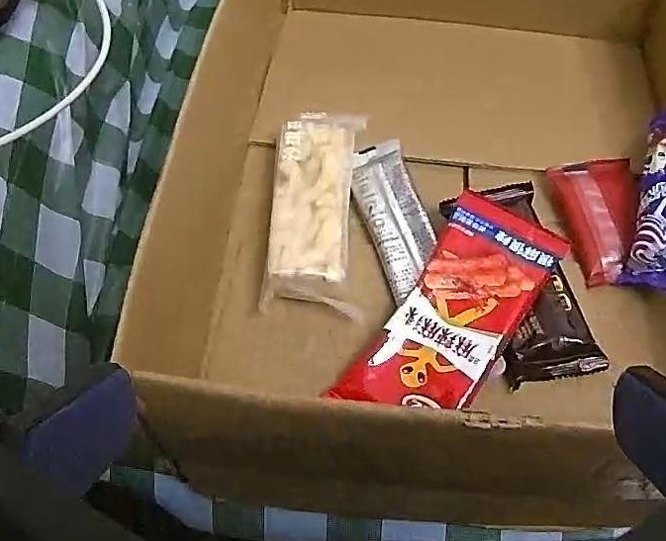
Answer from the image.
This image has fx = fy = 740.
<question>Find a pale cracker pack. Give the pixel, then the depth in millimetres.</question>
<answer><308, 214>, 392 millimeters</answer>
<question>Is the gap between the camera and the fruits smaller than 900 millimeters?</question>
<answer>not in this picture</answer>
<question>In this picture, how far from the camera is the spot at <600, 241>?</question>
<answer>397 millimeters</answer>
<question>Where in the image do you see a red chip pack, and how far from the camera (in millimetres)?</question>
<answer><458, 317>, 364 millimeters</answer>
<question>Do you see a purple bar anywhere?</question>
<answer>yep</answer>
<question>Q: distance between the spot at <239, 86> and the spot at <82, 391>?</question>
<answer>328 millimeters</answer>
